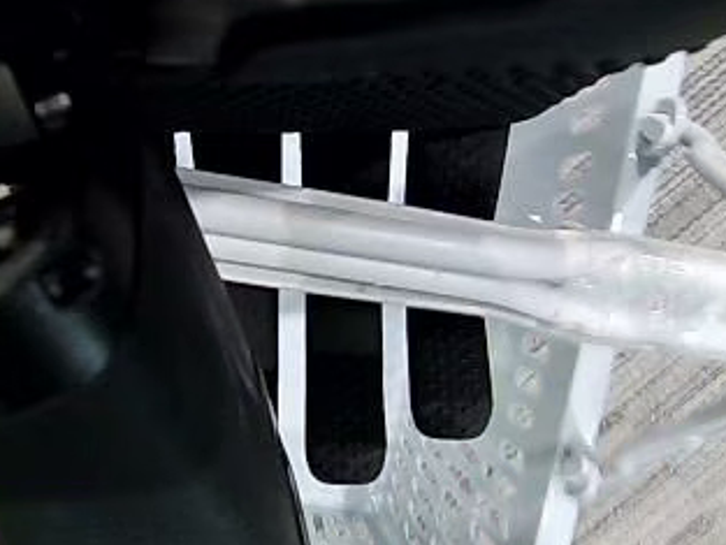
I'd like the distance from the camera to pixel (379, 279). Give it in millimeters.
112 millimeters
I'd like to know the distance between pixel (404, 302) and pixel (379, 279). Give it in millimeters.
6 millimeters
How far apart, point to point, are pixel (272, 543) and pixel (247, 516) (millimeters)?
8 millimeters
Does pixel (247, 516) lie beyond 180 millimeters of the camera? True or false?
false
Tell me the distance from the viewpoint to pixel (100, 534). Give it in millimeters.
62 millimeters
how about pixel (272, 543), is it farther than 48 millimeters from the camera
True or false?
true
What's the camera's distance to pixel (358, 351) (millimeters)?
116 millimeters
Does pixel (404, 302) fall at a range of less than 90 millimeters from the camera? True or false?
false
